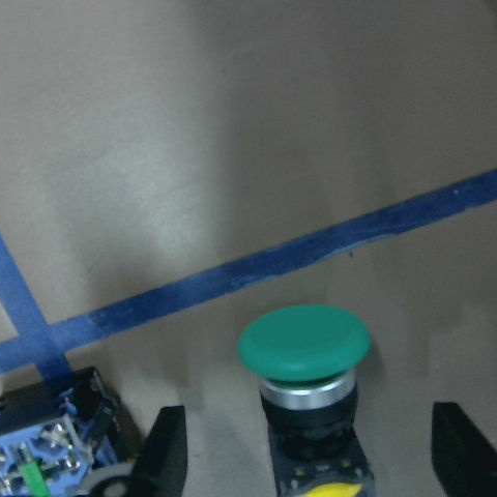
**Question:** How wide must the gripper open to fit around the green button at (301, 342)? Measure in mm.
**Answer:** around 38mm

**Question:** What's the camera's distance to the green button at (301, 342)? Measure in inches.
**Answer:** around 5.4in

